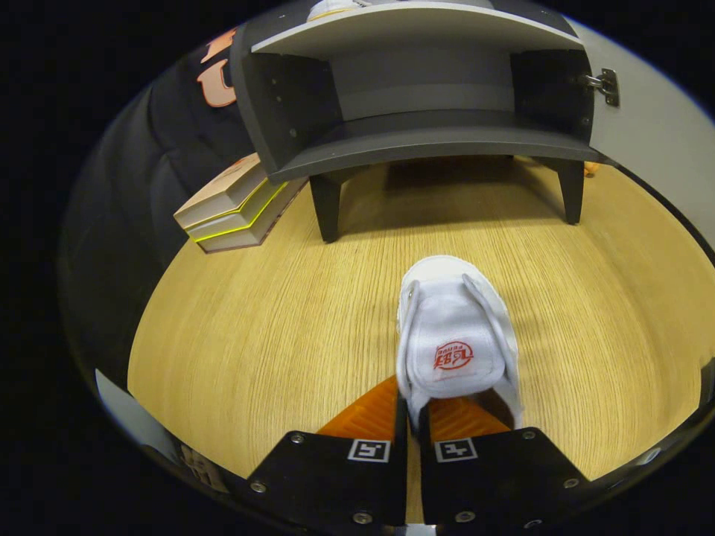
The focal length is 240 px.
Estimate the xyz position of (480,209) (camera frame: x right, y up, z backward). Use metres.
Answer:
(0.163, 0.094, -0.292)

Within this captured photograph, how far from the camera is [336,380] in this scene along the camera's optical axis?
180 mm

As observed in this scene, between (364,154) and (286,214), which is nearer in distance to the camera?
(364,154)

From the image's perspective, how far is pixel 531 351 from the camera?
14.3 cm

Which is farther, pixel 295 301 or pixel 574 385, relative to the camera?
pixel 295 301

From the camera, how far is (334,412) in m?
0.159

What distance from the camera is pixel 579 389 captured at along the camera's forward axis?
0.101 m

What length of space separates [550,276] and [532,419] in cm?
15.9

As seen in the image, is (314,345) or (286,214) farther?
(286,214)

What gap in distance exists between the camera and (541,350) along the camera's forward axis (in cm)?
14.0

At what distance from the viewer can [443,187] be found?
0.357 meters

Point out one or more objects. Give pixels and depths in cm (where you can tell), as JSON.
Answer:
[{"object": "wooden desk", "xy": [261, 335], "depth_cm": 24.3}, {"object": "white sneaker", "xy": [456, 335]}, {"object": "shoe cabinet", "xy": [417, 134], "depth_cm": 21.0}]

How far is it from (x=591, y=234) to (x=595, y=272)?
8.4 cm

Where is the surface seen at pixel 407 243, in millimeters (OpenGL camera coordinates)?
(57, 33, -279)

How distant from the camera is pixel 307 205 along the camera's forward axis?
0.442 meters

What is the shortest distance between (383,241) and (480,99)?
38.5cm

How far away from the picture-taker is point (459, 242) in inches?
10.12

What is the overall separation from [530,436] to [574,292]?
0.188m
